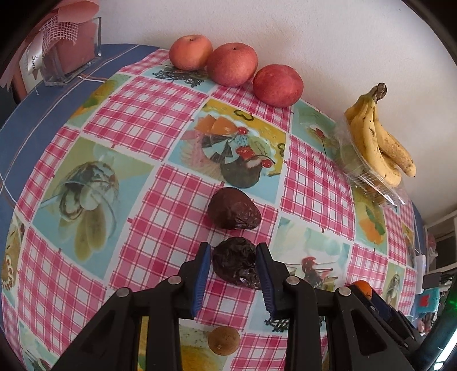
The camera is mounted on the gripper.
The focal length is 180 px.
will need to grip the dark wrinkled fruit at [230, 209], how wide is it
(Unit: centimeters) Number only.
4
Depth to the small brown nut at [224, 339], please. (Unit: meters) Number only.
0.10
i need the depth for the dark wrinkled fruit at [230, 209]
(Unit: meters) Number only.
0.13
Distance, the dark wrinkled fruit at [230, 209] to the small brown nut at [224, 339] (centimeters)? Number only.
10
